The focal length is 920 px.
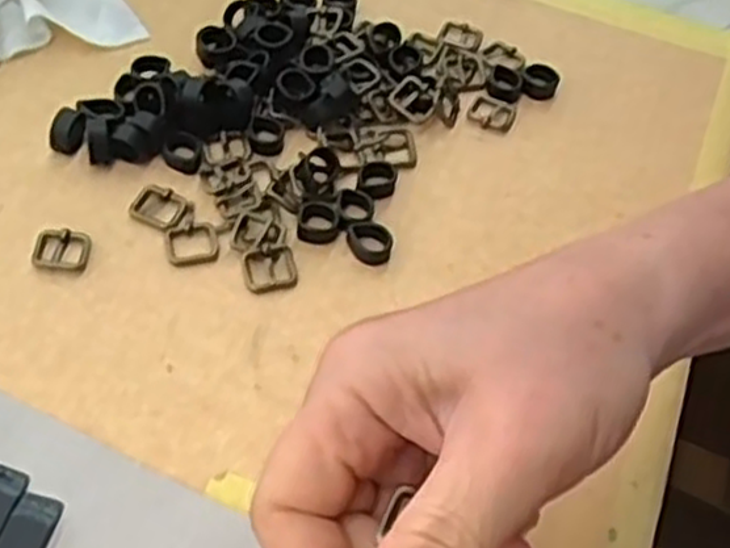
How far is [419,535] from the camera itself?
0.690 feet

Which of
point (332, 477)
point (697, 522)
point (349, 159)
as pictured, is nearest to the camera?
point (332, 477)

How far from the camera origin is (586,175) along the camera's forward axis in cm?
44.8

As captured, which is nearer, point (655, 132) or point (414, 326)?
point (414, 326)

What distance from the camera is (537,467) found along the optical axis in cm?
21.4

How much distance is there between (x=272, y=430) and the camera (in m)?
0.349

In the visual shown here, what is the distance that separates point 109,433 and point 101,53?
8.28 inches

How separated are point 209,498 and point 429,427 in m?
0.124

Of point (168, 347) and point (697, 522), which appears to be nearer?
point (168, 347)

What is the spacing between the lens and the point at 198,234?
397mm

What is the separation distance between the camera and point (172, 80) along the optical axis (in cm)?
41.8

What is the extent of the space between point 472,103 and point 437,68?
27 millimetres

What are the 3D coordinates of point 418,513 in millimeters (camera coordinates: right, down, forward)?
(12, 55, 213)

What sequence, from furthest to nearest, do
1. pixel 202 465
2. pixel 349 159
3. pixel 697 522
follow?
1. pixel 697 522
2. pixel 349 159
3. pixel 202 465

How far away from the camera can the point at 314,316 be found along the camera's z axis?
38.1 centimetres

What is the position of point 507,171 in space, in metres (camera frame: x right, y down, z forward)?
(0.068, -0.049, 0.440)

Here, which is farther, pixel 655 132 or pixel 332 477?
pixel 655 132

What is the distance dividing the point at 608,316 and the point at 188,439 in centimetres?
17.5

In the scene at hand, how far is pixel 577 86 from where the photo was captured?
48.1 cm

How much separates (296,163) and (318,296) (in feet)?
0.236

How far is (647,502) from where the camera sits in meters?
0.346

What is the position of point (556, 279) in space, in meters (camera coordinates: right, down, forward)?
(0.050, 0.001, 0.242)

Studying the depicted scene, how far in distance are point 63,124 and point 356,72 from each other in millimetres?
146
